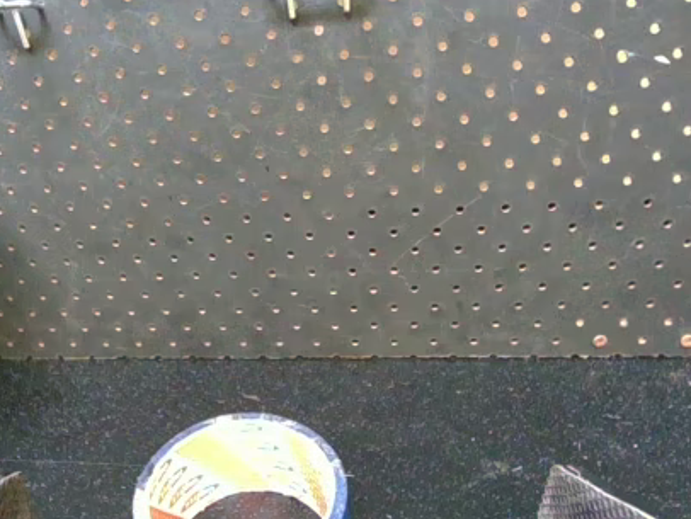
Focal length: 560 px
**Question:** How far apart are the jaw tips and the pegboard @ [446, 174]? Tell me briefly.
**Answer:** Around 26.5 centimetres to the pegboard.

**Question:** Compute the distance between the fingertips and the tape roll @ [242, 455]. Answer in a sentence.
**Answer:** The gap is 18.3 centimetres.

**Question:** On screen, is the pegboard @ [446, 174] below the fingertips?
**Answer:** No.

